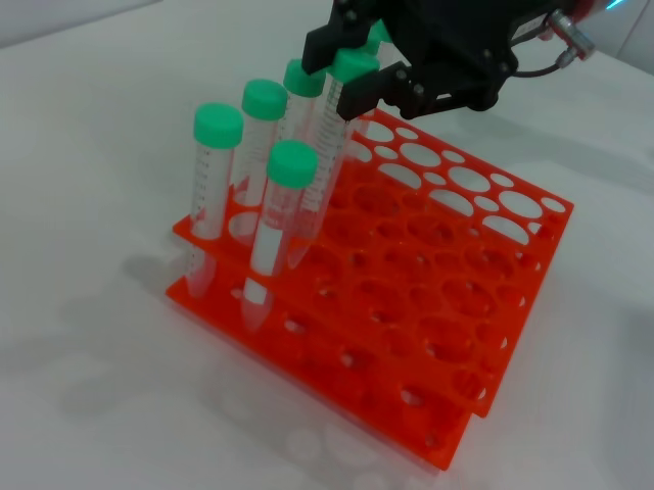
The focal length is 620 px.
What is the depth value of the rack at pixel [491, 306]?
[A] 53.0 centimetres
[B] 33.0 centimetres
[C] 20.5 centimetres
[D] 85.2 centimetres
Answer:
[B]
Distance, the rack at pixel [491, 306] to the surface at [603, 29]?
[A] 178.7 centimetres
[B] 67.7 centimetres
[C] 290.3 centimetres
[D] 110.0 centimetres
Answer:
[B]
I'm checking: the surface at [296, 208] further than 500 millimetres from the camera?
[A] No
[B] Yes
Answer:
[A]
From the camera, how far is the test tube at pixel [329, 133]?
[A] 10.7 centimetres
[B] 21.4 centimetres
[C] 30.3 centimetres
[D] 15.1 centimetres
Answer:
[C]
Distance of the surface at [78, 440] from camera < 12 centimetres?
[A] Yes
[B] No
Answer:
[B]
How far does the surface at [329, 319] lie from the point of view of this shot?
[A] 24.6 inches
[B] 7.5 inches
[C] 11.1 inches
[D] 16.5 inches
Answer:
[C]
